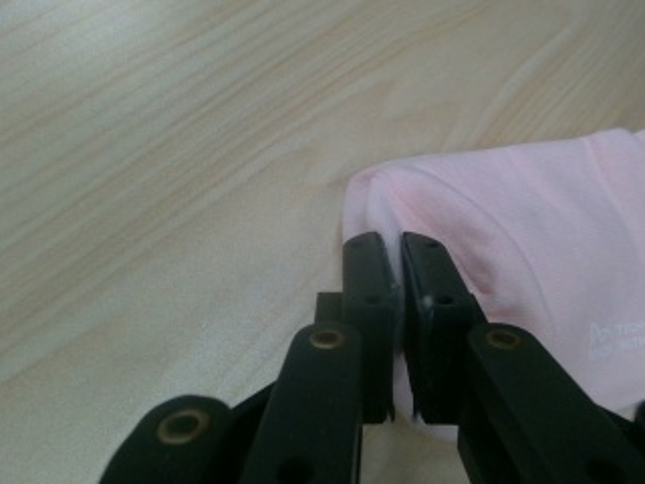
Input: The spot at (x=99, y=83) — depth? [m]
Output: 0.145
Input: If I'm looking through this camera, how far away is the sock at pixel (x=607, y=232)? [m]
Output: 0.117
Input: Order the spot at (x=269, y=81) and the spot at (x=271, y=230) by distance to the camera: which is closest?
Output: spot at (x=271, y=230)
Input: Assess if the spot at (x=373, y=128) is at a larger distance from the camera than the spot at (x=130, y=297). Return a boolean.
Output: true
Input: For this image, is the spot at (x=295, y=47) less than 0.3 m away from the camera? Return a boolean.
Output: true
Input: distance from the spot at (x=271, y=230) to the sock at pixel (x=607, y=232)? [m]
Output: 0.095
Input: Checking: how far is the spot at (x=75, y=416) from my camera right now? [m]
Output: 0.109
